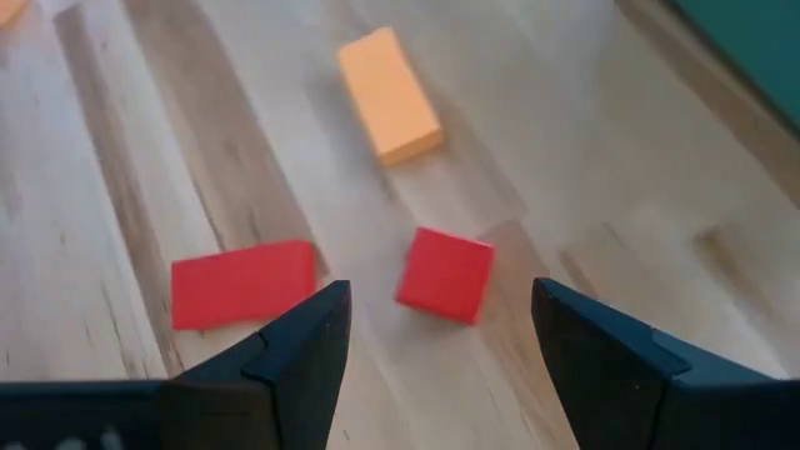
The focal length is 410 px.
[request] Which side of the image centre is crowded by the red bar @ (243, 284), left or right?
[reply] left
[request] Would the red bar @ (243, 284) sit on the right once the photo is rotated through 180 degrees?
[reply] yes
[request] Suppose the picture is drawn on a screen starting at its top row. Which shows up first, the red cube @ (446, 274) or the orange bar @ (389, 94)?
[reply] the orange bar
